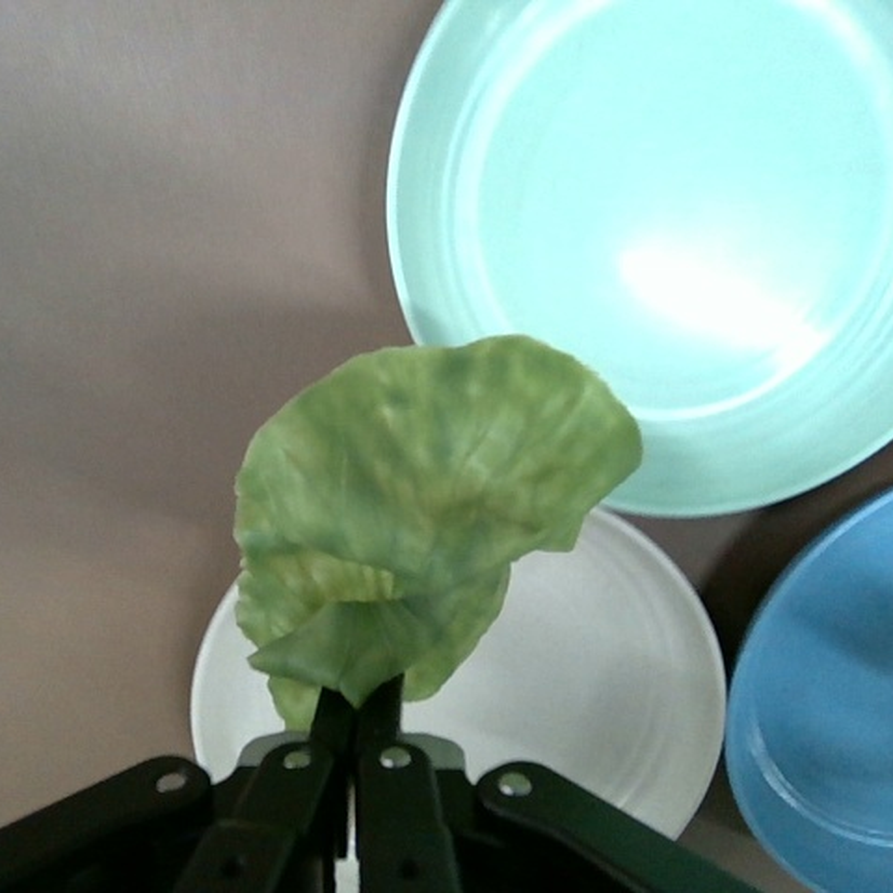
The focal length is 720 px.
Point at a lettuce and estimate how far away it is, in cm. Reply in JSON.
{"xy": [430, 493], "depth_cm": 14.8}
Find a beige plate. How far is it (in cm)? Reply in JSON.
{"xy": [607, 691], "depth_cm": 28.2}
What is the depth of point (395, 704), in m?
0.142
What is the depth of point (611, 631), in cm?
27.5
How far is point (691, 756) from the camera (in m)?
0.273
